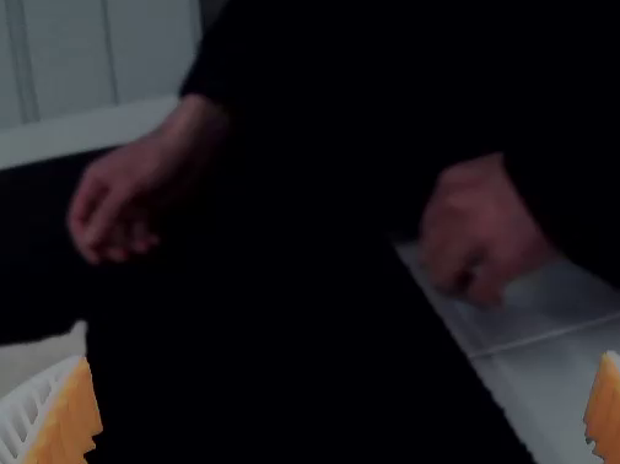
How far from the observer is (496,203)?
43.2cm

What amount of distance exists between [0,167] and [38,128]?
0.572ft

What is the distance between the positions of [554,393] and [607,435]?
320 mm

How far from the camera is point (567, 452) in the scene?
36.0 centimetres

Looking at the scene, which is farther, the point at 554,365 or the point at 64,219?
the point at 64,219

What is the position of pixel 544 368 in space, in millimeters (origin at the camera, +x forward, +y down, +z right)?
(433, 92, 159)

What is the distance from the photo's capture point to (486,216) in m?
0.433

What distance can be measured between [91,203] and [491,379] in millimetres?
344

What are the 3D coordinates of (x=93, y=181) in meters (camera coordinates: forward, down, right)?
(0.535, -0.044, -0.179)

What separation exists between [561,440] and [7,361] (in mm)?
380

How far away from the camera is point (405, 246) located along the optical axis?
597mm

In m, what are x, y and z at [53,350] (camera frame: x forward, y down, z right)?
(0.447, 0.082, -0.184)

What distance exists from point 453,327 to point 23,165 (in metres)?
0.615

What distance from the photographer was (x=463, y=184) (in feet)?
1.480

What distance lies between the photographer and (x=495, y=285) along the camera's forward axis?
43.4 centimetres

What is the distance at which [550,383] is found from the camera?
16.49 inches

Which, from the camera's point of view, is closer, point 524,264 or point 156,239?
point 524,264

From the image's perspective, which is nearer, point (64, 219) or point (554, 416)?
point (554, 416)

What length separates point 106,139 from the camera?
0.929m

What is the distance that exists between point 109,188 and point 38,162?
35.8 centimetres

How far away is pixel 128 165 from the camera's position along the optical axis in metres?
0.535

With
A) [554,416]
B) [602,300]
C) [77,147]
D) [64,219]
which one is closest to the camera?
[554,416]

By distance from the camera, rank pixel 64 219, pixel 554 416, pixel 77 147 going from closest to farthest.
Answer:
1. pixel 554 416
2. pixel 64 219
3. pixel 77 147
